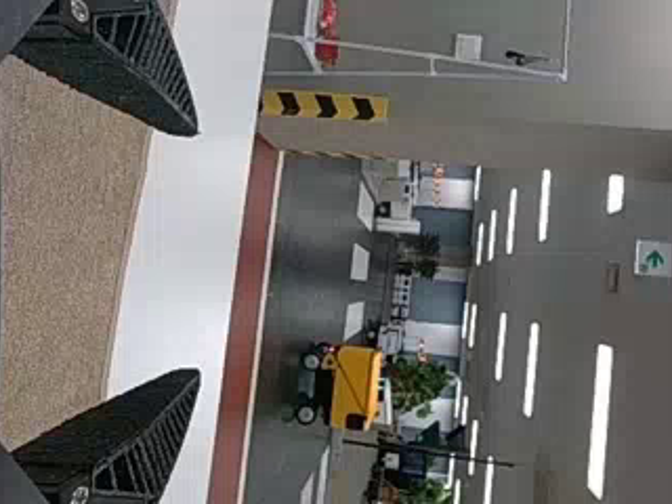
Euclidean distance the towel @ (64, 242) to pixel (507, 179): 987 cm
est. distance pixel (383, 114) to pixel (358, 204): 480 cm
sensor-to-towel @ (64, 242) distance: 33 cm
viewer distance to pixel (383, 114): 223 cm
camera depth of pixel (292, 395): 430 cm
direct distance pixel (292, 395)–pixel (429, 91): 312 cm
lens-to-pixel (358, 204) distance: 703 cm
